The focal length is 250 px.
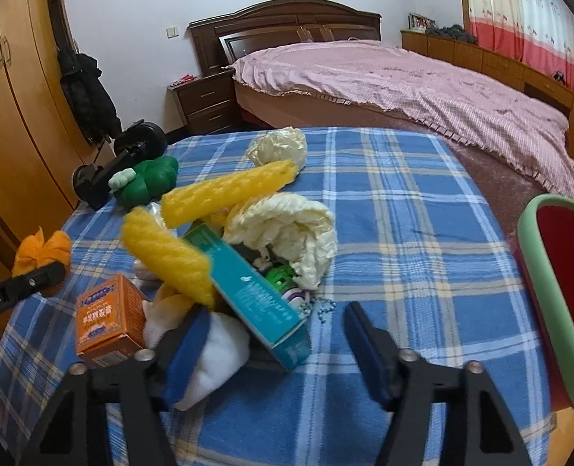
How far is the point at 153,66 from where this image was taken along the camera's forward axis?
1.395m

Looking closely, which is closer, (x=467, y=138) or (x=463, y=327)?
(x=463, y=327)

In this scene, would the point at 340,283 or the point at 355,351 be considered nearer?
the point at 355,351

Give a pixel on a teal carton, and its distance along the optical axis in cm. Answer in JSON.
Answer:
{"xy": [257, 297], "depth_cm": 10.7}

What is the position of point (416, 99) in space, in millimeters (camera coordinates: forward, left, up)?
(618, -404, 415)

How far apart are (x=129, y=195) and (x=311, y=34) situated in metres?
2.338

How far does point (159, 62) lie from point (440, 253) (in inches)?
82.92

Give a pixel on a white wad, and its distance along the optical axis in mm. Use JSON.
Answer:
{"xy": [213, 353], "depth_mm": 100}

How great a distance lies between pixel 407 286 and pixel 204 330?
0.128m

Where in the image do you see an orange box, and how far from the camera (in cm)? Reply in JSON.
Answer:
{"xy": [109, 321], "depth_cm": 10.8}

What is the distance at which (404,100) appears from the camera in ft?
2.131

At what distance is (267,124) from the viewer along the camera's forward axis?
1.402 m

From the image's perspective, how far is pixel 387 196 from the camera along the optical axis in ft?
0.715

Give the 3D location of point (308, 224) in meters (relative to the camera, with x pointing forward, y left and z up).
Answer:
(0.141, -0.012, 0.005)

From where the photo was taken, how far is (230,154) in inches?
12.48

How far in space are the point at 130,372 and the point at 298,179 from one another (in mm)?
227

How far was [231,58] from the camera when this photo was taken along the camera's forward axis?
60.79 inches

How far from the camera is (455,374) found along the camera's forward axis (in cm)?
6.1

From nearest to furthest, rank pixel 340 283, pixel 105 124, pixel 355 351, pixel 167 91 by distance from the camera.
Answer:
pixel 355 351 < pixel 340 283 < pixel 105 124 < pixel 167 91

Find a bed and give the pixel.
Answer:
(416, 81)

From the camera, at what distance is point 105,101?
1.026 meters
